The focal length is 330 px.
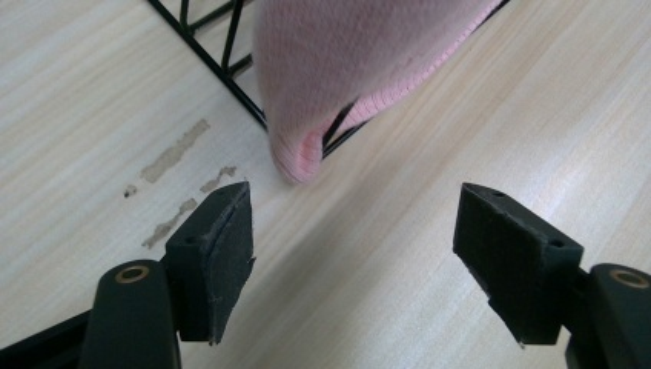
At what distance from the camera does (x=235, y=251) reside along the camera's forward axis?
0.086 metres

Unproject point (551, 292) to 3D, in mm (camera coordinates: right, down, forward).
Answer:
(47, 23, 69)

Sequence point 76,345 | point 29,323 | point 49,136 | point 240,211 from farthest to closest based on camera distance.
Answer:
point 49,136 > point 29,323 > point 240,211 > point 76,345

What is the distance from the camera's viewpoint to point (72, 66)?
6.56 inches

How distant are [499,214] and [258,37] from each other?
77mm

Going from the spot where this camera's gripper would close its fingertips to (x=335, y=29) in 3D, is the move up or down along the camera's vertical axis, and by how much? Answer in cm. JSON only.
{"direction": "up", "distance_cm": 4.3}

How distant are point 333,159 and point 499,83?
0.103m

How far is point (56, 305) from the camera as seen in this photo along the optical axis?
0.138 metres

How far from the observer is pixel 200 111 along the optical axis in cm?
16.5

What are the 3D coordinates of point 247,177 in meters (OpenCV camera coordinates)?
(-0.037, -0.003, 0.158)

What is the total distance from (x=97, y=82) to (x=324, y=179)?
4.86 inches

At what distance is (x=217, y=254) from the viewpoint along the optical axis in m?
0.073

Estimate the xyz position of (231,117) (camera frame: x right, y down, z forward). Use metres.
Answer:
(-0.047, -0.033, 0.165)

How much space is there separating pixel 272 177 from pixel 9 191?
4.62 inches

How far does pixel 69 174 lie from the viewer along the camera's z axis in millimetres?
152

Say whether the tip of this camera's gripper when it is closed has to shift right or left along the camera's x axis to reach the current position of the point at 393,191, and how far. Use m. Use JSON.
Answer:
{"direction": "right", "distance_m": 0.024}

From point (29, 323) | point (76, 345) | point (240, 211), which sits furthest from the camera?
point (29, 323)

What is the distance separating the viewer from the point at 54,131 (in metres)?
0.157

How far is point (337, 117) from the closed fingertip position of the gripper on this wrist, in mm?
38

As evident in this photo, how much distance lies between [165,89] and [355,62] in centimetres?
12.4

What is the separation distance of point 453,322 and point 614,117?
0.147m

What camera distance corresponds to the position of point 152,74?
16.8 cm

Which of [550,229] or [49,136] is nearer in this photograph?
[550,229]

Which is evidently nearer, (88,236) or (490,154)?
(88,236)

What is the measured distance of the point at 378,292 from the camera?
15.0 centimetres

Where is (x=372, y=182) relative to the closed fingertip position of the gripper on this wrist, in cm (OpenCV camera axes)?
(1.3, -0.9, 4.9)

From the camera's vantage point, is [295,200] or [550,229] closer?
[550,229]
